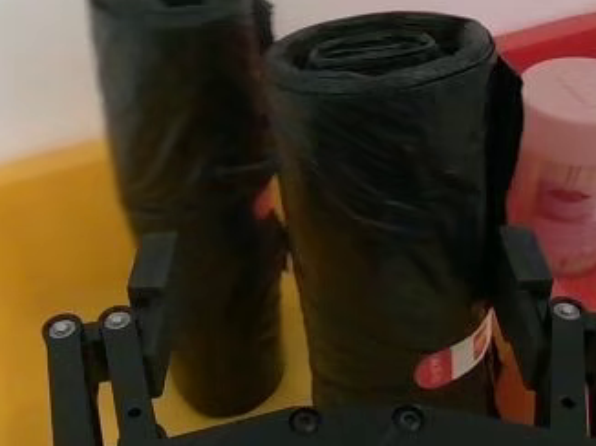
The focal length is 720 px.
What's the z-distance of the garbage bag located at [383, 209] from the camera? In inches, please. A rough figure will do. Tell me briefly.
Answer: Roughly 5 inches from the viewpoint.
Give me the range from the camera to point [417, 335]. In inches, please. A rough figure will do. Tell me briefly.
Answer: The camera is 6 inches from point [417, 335].
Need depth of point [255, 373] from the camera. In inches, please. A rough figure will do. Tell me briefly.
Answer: Estimated at 10 inches.
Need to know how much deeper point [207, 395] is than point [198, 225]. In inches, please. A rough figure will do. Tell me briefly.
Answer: By about 2 inches.
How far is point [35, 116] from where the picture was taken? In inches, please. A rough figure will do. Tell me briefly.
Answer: Around 11 inches.
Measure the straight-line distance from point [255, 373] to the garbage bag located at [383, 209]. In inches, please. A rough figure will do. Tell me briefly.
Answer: That's roughly 5 inches.
